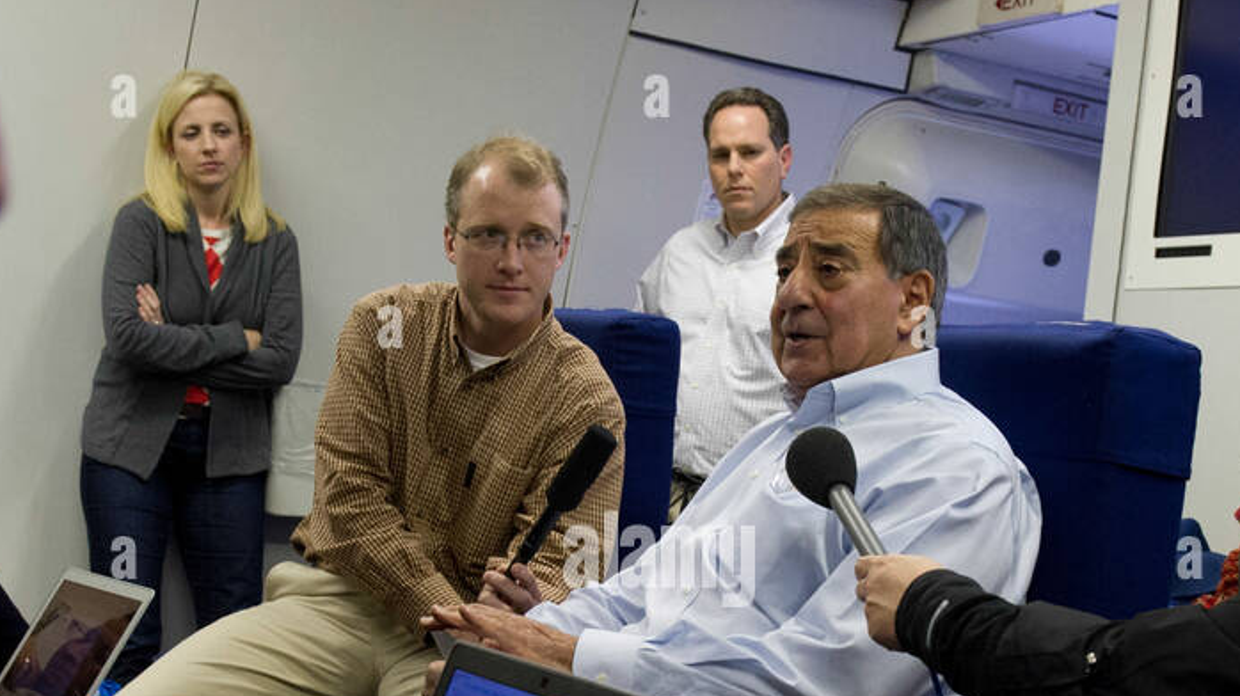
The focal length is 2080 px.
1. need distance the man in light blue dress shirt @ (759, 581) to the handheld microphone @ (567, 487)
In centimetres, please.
33.3 cm
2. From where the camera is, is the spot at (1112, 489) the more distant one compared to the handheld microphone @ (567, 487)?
no
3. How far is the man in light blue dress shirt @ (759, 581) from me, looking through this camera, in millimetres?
2312 mm
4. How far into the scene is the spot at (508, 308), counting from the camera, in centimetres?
271.7 cm
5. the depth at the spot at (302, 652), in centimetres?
280.5 cm
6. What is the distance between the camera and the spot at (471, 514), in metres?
2.774 m
